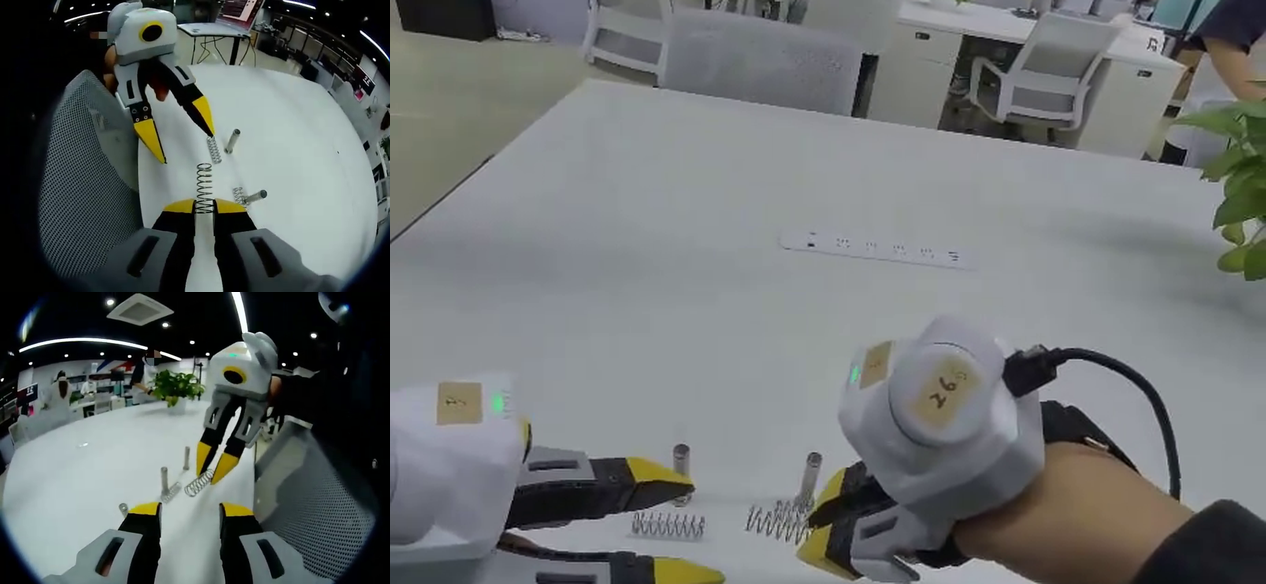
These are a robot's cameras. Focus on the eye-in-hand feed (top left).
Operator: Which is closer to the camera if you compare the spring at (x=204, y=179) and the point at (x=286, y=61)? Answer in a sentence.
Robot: Between the spring at (x=204, y=179) and the point at (x=286, y=61), the one more in the foreground is the spring at (x=204, y=179).
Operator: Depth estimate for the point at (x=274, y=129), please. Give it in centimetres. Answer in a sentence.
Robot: Seen from the camera, the point at (x=274, y=129) lies at a depth of 27.9 centimetres.
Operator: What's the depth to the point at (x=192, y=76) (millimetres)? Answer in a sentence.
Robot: The point at (x=192, y=76) has a depth from the camera of 151 millimetres.
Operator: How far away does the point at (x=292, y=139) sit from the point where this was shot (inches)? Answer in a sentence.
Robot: The camera is separated from the point at (x=292, y=139) by 10.4 inches.
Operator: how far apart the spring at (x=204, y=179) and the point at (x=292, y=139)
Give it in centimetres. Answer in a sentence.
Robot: The real-world distance between the spring at (x=204, y=179) and the point at (x=292, y=139) is approximately 24.2 centimetres.
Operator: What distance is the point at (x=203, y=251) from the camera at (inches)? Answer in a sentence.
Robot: Along the camera's viewing axis, the point at (x=203, y=251) is 5.5 inches out.
